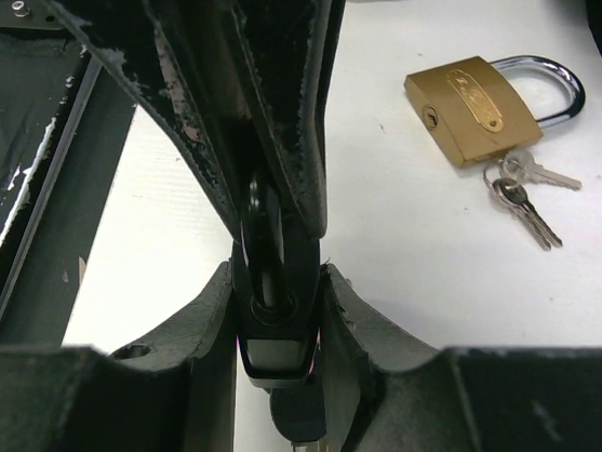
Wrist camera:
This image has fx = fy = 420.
[INFO] the spot at column 490, row 208 distance to camera: 22.5 cm
[INFO] the spot at column 380, row 343 camera range: 8.0 cm
[INFO] the spot at column 490, row 208 to the spot at column 196, row 95 dist: 20.0 cm
[INFO] the spot at column 199, row 132 depth: 6.8 cm
